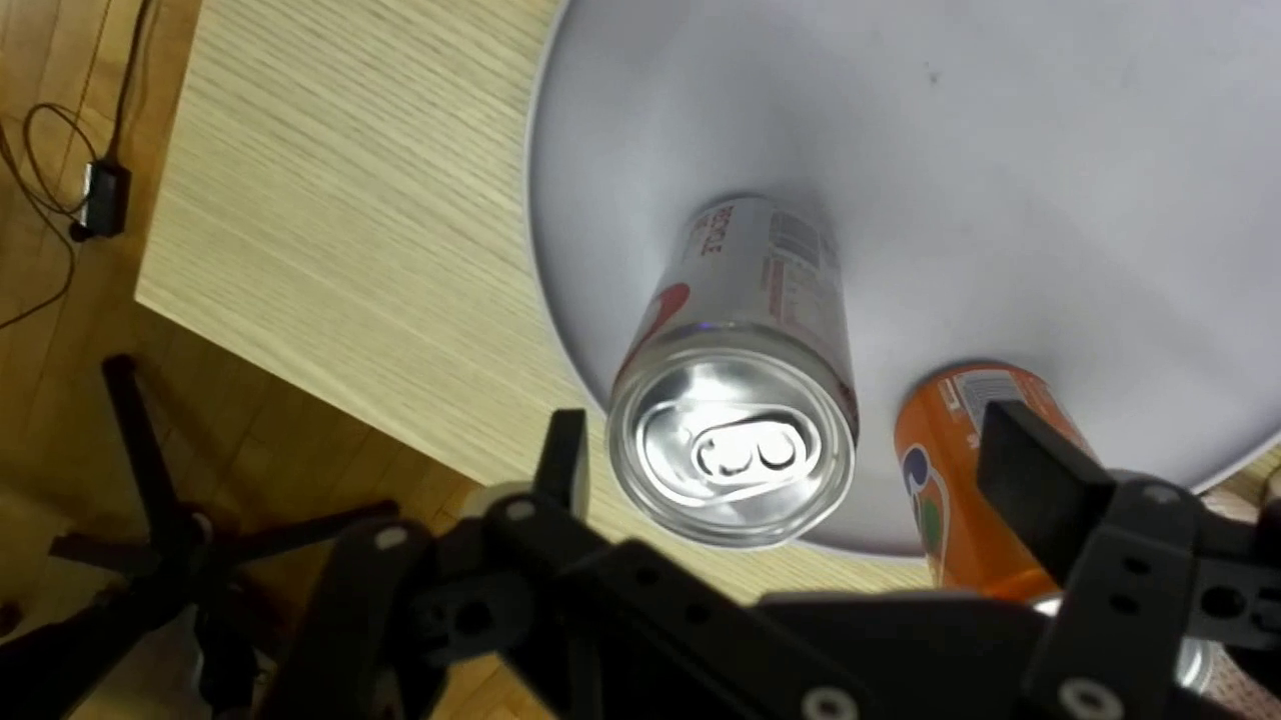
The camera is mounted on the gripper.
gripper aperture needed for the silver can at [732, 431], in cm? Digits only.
4.9
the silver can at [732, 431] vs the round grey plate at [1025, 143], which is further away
round grey plate
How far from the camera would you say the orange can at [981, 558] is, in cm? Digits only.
18.8
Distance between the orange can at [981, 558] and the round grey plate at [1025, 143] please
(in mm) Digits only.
122
